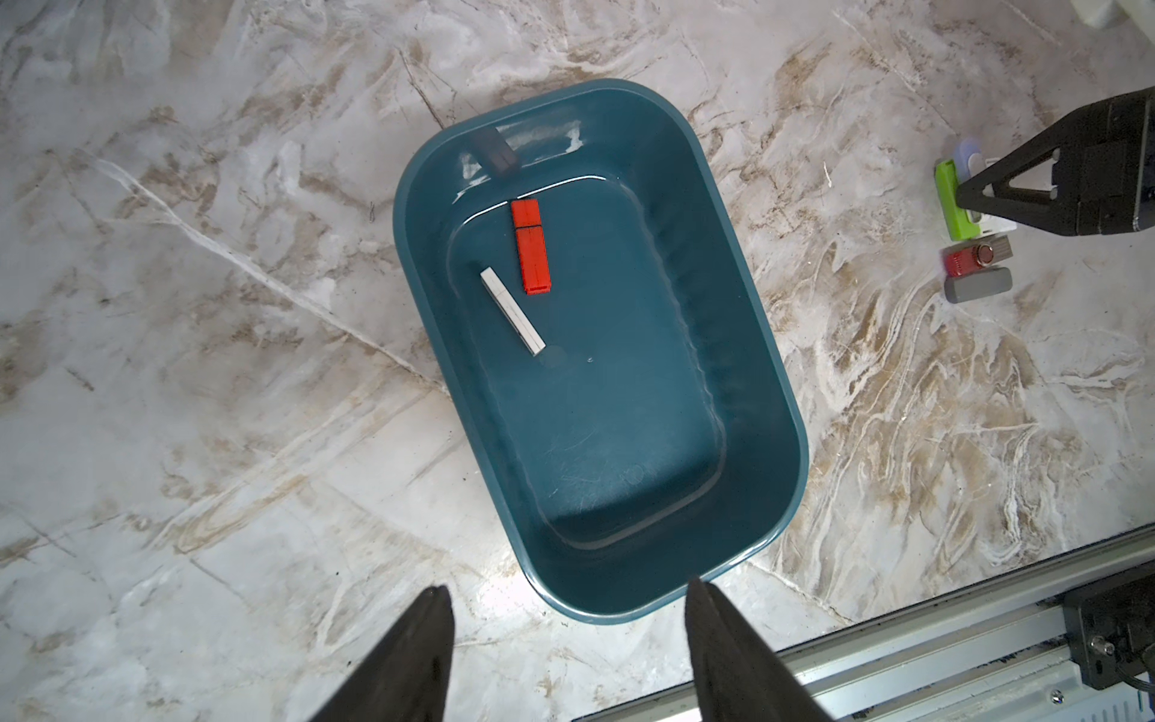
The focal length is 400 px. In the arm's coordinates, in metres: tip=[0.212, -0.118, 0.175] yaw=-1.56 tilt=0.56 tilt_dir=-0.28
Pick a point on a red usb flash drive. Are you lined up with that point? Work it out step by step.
Red usb flash drive: pixel (531, 250)
Going straight down, the gripper lands at: (526, 476)
Offset right in the image ≈ 0.001 m
Offset up in the image ≈ 0.130 m
Image right, in the arm's axes = (cos(yaw), sin(yaw)) = (cos(-1.56), sin(-1.56)) = (0.011, -1.000)
Image up, in the arm's axes = (-sin(yaw), cos(yaw)) = (1.000, 0.011)
Move = offset right × image right + offset up × image up = 0.001 × (0.011, -1.000) + 0.130 × (1.000, 0.011) = (0.130, 0.000) m
Target = tip + move = (0.212, -0.118) + (0.130, 0.000) = (0.342, -0.118) m
Distance to move = √(0.130² + 0.000²) = 0.130 m
Lined up (within 0.02 m)? 0.130 ≥ 0.02, so no
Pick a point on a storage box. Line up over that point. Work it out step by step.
Storage box: pixel (749, 349)
Going straight down, the gripper lands at: (526, 476)
Offset right in the image ≈ 0.122 m
Offset up in the image ≈ 0.070 m
Image right, in the arm's axes = (cos(yaw), sin(yaw)) = (cos(-1.56), sin(-1.56)) = (0.011, -1.000)
Image up, in the arm's axes = (-sin(yaw), cos(yaw)) = (1.000, 0.011)
Move = offset right × image right + offset up × image up = 0.122 × (0.011, -1.000) + 0.070 × (1.000, 0.011) = (0.071, -0.121) m
Target = tip + move = (0.212, -0.118) + (0.071, -0.121) = (0.283, -0.239) m
Distance to move = √(0.071² + (-0.121)²) = 0.140 m
Lined up to begin with (within 0.02 m)? 0.140 ≥ 0.02, so no
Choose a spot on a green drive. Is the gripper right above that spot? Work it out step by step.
Green drive: pixel (957, 200)
Going straight down, the gripper lands at: (526, 476)
Offset right in the image ≈ 0.322 m
Offset up in the image ≈ 0.183 m
Image right, in the arm's axes = (cos(yaw), sin(yaw)) = (cos(-1.56), sin(-1.56)) = (0.011, -1.000)
Image up, in the arm's axes = (-sin(yaw), cos(yaw)) = (1.000, 0.011)
Move = offset right × image right + offset up × image up = 0.322 × (0.011, -1.000) + 0.183 × (1.000, 0.011) = (0.187, -0.320) m
Target = tip + move = (0.212, -0.118) + (0.187, -0.320) = (0.399, -0.438) m
Distance to move = √(0.187² + (-0.320)²) = 0.371 m
Lined up (within 0.02 m)? 0.371 ≥ 0.02, so no
